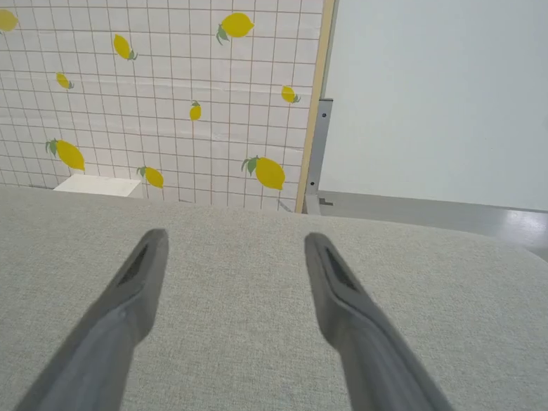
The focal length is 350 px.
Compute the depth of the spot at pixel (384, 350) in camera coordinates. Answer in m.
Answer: 0.072 m.
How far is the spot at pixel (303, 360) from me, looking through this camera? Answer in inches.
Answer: 10.1 in.
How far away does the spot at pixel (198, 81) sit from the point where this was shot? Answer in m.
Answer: 0.828 m.
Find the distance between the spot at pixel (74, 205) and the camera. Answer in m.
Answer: 0.413 m.
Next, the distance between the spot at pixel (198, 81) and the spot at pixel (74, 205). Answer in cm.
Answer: 52.0 cm.
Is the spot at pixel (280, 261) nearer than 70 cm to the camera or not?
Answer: Yes.
